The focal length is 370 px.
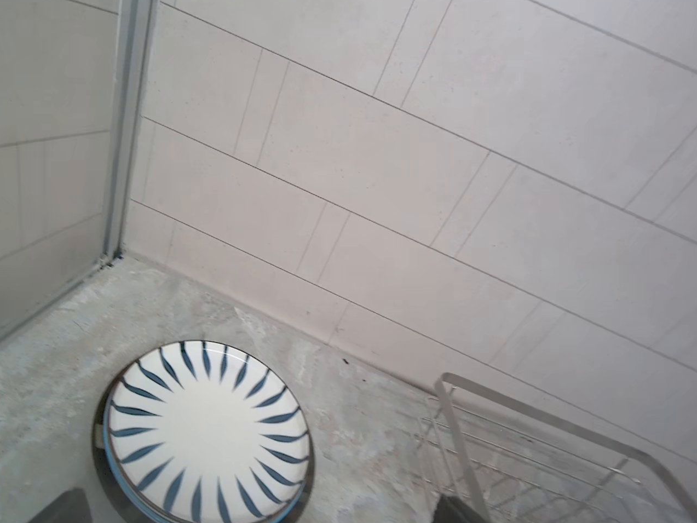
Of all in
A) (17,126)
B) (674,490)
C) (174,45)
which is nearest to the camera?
(17,126)

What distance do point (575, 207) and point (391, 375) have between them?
0.322 m

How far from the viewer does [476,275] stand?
1.933 feet

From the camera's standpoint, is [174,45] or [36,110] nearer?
[36,110]

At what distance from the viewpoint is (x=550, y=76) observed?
499mm

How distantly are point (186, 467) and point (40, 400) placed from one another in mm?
158

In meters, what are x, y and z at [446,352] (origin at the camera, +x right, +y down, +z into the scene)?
(0.149, 0.142, 0.636)

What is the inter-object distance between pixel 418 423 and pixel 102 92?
1.987 feet

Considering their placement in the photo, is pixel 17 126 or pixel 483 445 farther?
pixel 483 445

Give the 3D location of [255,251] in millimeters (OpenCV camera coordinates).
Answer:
(-152, -13, 575)

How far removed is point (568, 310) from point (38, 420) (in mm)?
675

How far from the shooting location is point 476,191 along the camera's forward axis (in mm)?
545

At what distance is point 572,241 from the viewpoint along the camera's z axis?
569 millimetres

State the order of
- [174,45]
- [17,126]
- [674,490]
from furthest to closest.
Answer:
[674,490], [174,45], [17,126]

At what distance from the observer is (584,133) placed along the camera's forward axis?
0.521 m

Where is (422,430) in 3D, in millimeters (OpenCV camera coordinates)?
(99, 226, 538)

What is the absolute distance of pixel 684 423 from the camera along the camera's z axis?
670 millimetres

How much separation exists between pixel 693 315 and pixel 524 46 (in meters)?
0.405

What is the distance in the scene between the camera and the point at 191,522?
247 mm

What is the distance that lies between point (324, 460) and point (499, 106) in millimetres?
441

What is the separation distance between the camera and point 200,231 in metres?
0.561

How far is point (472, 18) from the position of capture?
1.569 ft
